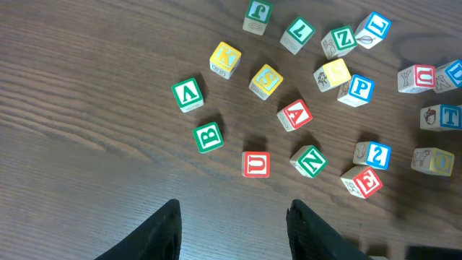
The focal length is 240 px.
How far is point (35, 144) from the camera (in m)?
0.29
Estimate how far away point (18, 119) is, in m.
0.29
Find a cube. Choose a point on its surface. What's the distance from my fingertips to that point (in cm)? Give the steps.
Where the fingertips would meet: pixel (230, 213), depth ≈ 9.5 cm
Cube: pixel (225, 58), depth ≈ 29.1 cm
Ahead = object depth − fingertip depth = 29.1 − 9.5 = 19.6 cm
Right of the fingertips ≈ -0.8 cm
Down from the fingertips ≈ -12.2 cm
Total distance = √(ahead² + right² + down²) = √(19.6² + (-0.8)² + (-12.2)²) = 23.1 cm
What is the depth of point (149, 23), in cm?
32.0
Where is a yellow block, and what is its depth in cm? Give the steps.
Pixel: (267, 79)
Edges: (258, 71), (277, 87)
Apparent size = √((277 − 258)² + (87 − 71)²) = 25 px
Physical size ≈ 3.1 cm
Distance = focal length × physical size / apparent size = 240 × 3.1 / 25 = 29.8 cm
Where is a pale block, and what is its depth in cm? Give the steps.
Pixel: (432, 159)
Edges: (430, 174), (435, 148)
Apparent size = √((435 − 430)² + (174 − 148)²) = 26 px
Physical size ≈ 3.5 cm
Distance = focal length × physical size / apparent size = 240 × 3.5 / 26 = 32.3 cm
